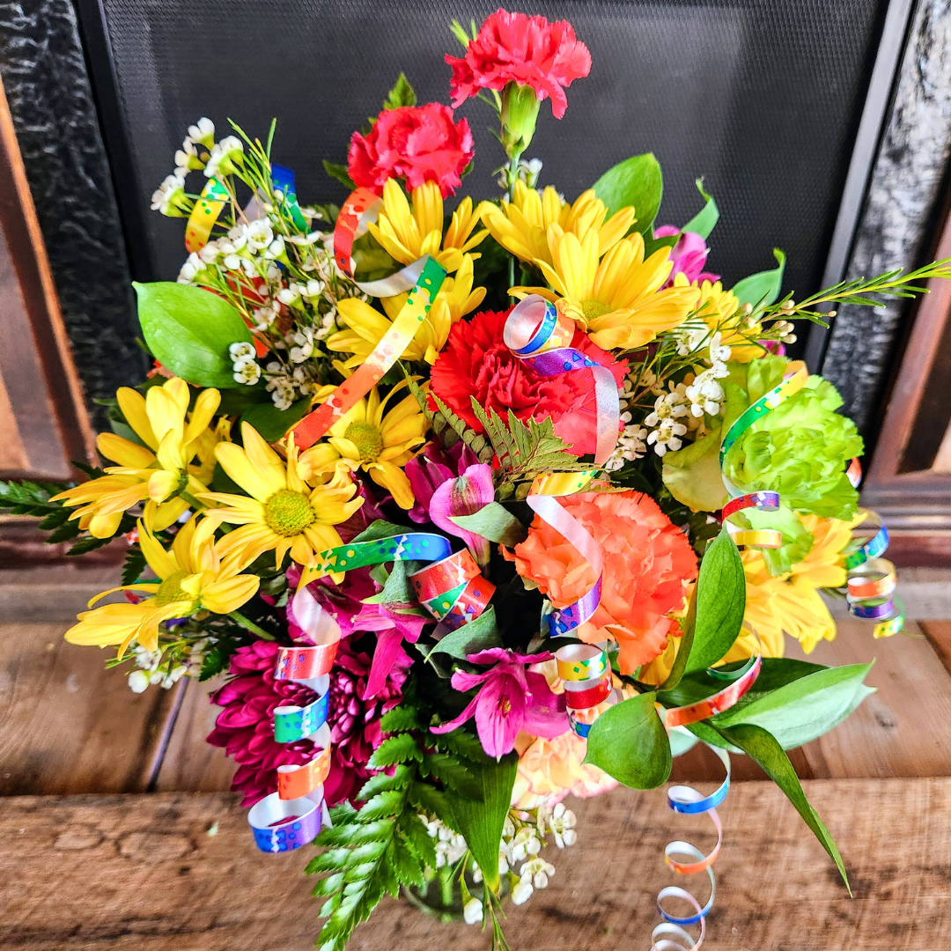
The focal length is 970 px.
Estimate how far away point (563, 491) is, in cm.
35.0
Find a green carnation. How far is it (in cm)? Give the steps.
Location: (792, 442)
Endpoints: (739, 364), (845, 516)
Size in pixels = sqrt((845 - 739)^2 + (516 - 364)^2) = 185 px
Actual size ≈ 7.2 cm
Depth = focal length * actual size / size in pixels = 970 * 7.2 / 185 = 37.8 cm
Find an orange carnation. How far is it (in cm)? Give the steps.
Location: (625, 573)
Endpoints: (535, 516), (674, 627)
Size in pixels = sqrt((674 - 535)^2 + (627 - 516)^2) = 178 px
Actual size ≈ 6.4 cm
Depth = focal length * actual size / size in pixels = 970 * 6.4 / 178 = 34.9 cm
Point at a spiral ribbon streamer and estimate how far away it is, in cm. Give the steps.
Location: (400, 329)
Endpoints: (312, 445), (379, 198)
Size in pixels = sqrt((379 - 312)^2 + (445 - 198)^2) = 256 px
Actual size ≈ 9.4 cm
Depth = focal length * actual size / size in pixels = 970 * 9.4 / 256 = 35.6 cm
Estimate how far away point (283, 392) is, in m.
0.402
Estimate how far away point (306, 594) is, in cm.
36.6
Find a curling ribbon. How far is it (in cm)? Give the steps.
Location: (300, 724)
Endpoints: (285, 851), (312, 594)
Size in pixels = sqrt((312 - 285)^2 + (851 - 594)^2) = 258 px
Actual size ≈ 9.8 cm
Depth = focal length * actual size / size in pixels = 970 * 9.8 / 258 = 36.8 cm
